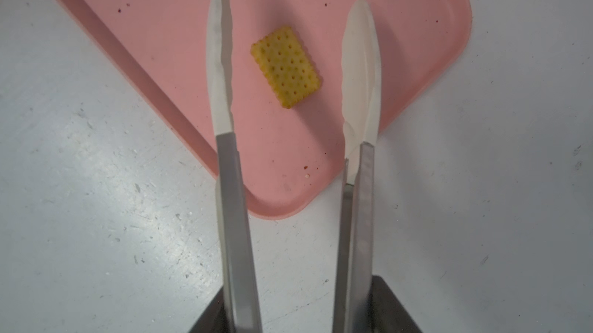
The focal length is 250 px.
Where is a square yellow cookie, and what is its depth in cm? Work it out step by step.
Location: (277, 51)
Edges: (267, 35), (304, 97)
Span in the image = √((304 − 267)² + (97 − 35)²) = 72 px
Real span ≈ 4.7 cm
Distance from the camera = focal length × real span ÷ span in the image = 250 × 4.7 ÷ 72 = 16.3 cm
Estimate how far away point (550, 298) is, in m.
0.225
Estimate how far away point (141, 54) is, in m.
0.171
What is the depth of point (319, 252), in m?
0.193
